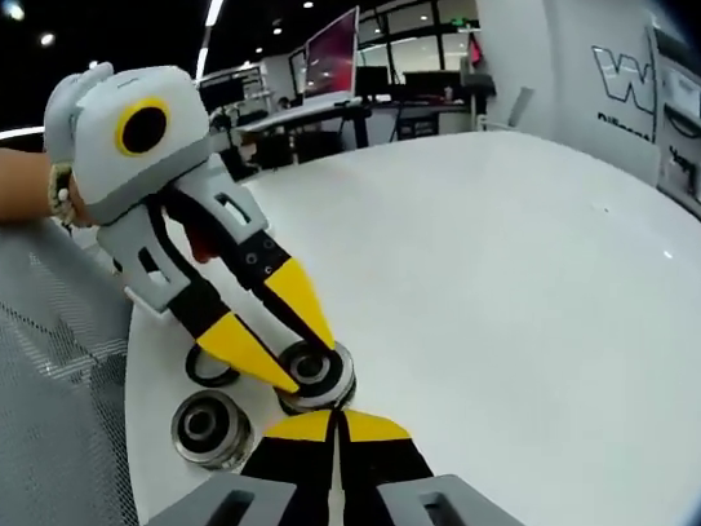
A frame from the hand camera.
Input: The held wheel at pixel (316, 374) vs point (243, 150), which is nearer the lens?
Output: The held wheel at pixel (316, 374).
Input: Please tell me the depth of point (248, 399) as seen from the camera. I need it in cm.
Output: Approximately 13.3 cm.
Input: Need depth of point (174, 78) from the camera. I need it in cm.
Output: Approximately 8.6 cm.
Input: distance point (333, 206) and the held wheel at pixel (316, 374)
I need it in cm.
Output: Approximately 23.4 cm.
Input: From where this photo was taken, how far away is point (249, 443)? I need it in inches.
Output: Approximately 4.3 in.
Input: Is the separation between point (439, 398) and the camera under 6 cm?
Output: No.
